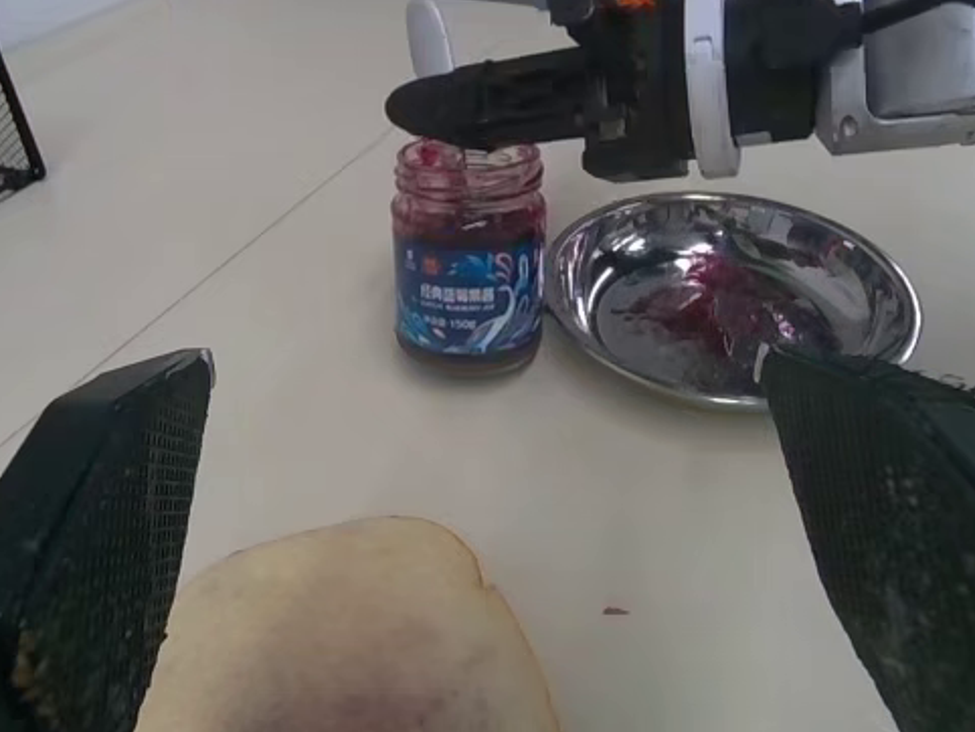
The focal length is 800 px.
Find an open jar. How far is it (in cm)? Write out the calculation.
Position in the image: (470, 253)
Endpoints: (468, 150), (468, 373)
Size in the image = 373 - 150 = 223 px
True size ≈ 8.2 cm
Distance from the camera = focal length * true size / size in the image = 800 * 8.2 / 223 = 29.4 cm
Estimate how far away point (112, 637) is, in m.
0.069
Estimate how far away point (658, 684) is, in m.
0.212
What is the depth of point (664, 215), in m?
0.360
